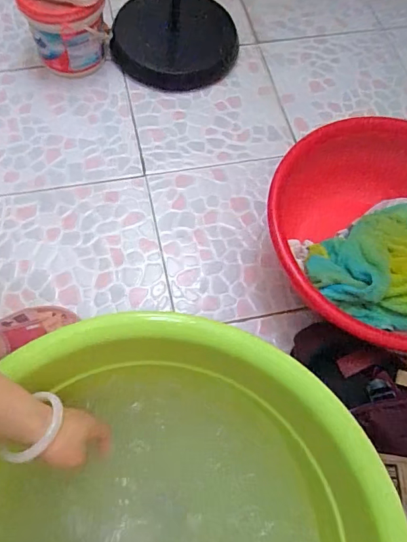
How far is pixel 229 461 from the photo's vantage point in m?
0.532

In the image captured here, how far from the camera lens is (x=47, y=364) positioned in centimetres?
45.5

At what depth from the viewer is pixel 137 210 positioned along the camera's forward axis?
0.760m

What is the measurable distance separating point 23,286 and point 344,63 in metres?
0.775

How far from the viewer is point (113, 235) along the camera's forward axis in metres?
0.737

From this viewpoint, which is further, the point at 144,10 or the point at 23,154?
the point at 144,10

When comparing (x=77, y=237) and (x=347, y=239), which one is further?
(x=77, y=237)

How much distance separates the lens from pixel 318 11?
0.948 m

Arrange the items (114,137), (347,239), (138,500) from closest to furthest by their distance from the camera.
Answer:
(138,500)
(347,239)
(114,137)

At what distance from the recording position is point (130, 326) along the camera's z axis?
0.476 metres

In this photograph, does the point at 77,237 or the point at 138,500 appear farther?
the point at 77,237

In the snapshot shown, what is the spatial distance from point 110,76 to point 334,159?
18.80 inches

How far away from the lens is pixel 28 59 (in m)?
0.899

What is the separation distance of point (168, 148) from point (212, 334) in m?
0.455

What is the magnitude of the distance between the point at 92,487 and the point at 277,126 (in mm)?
689

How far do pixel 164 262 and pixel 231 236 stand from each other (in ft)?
0.409

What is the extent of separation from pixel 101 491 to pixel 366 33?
3.261 feet

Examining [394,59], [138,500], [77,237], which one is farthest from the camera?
[394,59]

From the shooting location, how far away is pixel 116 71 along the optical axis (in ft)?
2.851

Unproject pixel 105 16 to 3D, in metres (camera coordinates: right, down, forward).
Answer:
(-0.202, -0.520, 0.874)

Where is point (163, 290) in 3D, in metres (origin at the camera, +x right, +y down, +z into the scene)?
(-0.067, 0.032, 0.706)

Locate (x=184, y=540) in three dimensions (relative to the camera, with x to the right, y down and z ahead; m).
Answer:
(-0.023, 0.304, 0.491)

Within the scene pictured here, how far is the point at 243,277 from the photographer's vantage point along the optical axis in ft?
2.370
